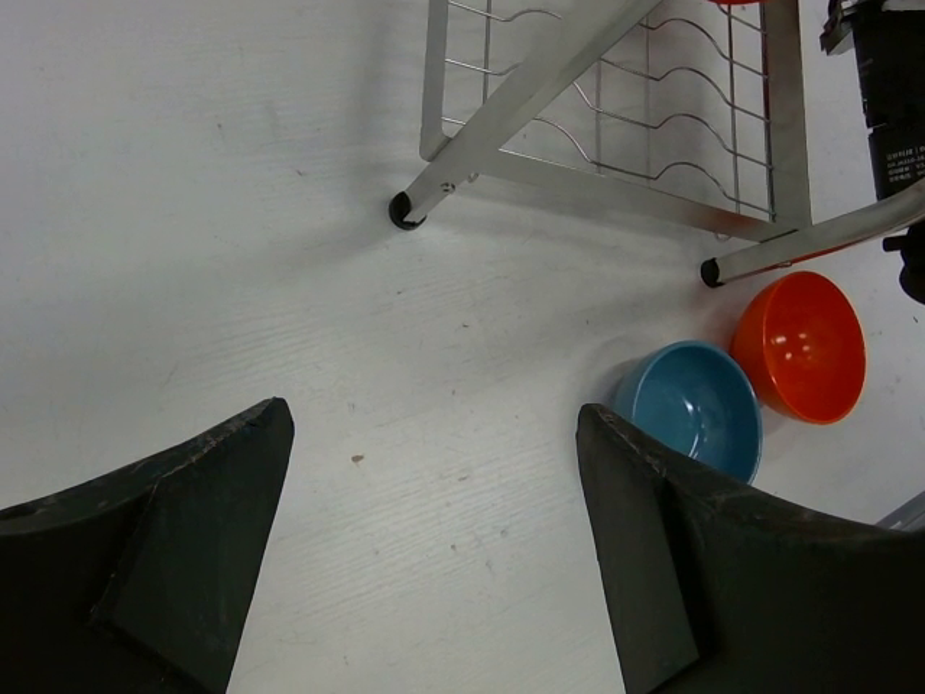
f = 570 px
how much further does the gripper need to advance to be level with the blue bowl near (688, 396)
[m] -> 0.157 m
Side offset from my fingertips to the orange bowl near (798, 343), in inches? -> 11.0 in to the right
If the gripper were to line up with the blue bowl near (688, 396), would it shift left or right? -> right
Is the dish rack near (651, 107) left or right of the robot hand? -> right
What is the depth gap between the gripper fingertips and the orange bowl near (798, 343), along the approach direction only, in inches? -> 8.3 in
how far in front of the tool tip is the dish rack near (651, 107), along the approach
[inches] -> 13.9 in
